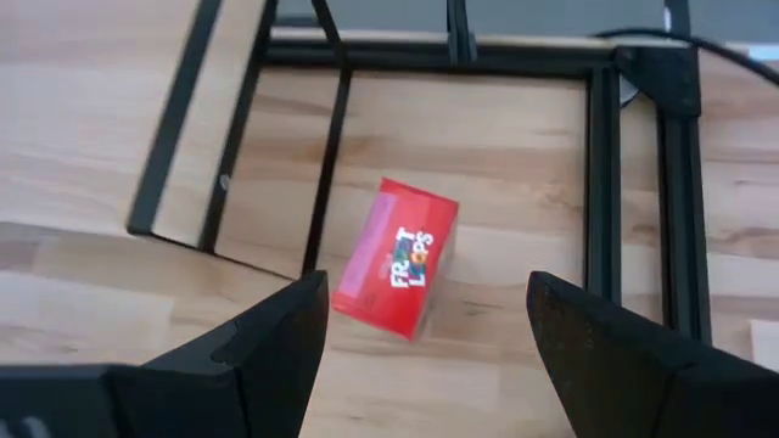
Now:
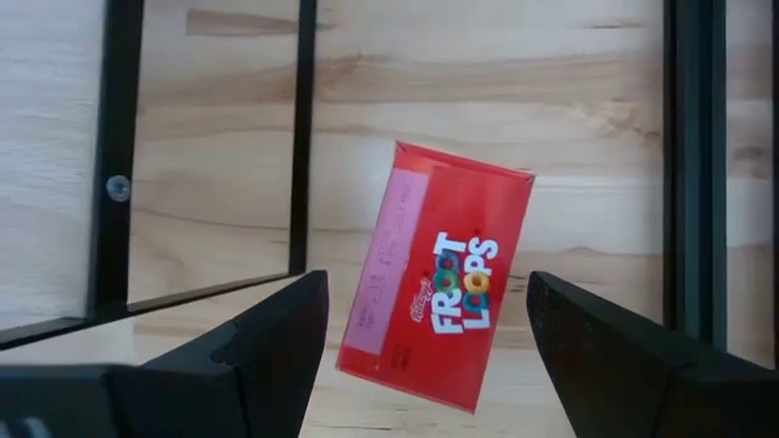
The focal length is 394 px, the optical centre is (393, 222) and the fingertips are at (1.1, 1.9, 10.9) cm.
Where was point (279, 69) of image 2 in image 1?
[315, 139]
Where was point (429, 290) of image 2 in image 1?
[391, 260]
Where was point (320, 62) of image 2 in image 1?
[345, 137]
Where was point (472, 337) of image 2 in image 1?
[413, 290]
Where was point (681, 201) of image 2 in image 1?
[592, 255]
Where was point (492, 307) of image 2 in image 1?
[427, 275]
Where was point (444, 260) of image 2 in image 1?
[401, 244]
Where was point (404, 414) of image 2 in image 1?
[374, 407]
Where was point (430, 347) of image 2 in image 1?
[388, 294]
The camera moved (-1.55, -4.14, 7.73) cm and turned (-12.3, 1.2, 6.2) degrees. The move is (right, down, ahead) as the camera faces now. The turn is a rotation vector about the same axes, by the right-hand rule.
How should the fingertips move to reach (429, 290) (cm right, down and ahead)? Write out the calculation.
Match in image 1: (391, 260)
Lens distortion: small
With the camera's turn undone = (391, 260) rotated by (12.3, -1.2, -6.2) degrees = (382, 176)
Parallax in y = 176 - 290 = -114 px
Pixels from centre = 176 - 222 = -46 px
Depth = (focal length × move down - pixels from centre × move ahead) / parallax = (394 × (-4.14) - (-46) × 7.73) / (-114) = (-1631.16 - (-355.58)) / (-114) = -1275.58 / (-114) = 11.2 cm
Right of the camera = (x - centre x) × depth / focal length = (429 - 393) × 11.2 / 394 = 1.0 cm
Down from the camera = (y - centre y) × depth / focal length = (290 - 222) × 11.2 / 394 = 1.9 cm
From the fingertips = (right, down, depth) - fingertips = (1.0, 1.9, 11.2) - (1.1, 1.9, 10.9) = (-0.1, 0.0, 0.3) cm
Is that point where the fingertips would close? yes
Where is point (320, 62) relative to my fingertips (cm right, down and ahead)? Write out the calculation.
Match in image 1: (345, 137)
Lens distortion: small, but the point shifts too little to triangulate reliably
Estimated depth ≈ 25.0 cm
Right of the camera = (x - centre x) × depth / focal length = (320 - 393) × 25.0 / 394 = -4.6 cm
Down from the camera = (y - centre y) × depth / focal length = (62 - 222) × 25.0 / 394 = -10.2 cm
From the fingertips = (right, down, depth) - fingertips = (-4.6, -10.2, 25.0) - (1.1, 1.9, 10.9) = (-5.7, -12.1, 14.1) cm
Is that point where the fingertips would close? no
